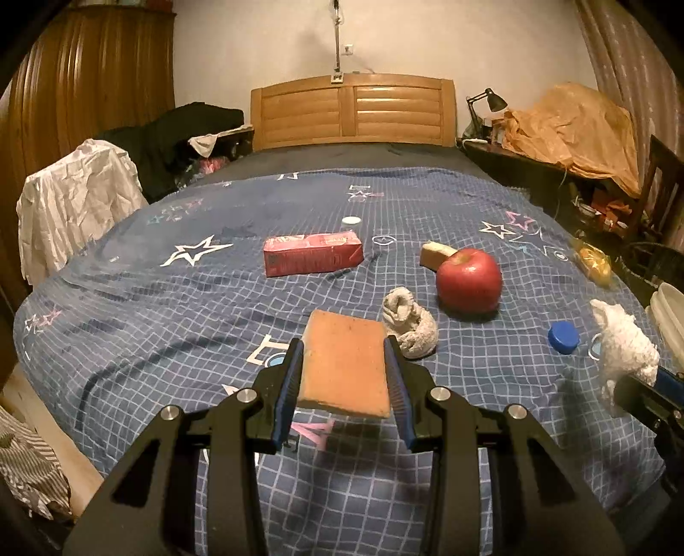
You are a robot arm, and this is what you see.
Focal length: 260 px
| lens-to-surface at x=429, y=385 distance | 0.085 meters |
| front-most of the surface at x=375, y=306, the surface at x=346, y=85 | the surface at x=375, y=306 |
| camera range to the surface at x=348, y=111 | 1.562 meters |
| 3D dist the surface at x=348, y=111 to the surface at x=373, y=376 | 1.912 meters |
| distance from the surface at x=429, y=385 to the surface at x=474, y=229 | 0.440 meters |
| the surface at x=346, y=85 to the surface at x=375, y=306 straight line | 1.841 meters |
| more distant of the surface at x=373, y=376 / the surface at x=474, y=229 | the surface at x=474, y=229 |
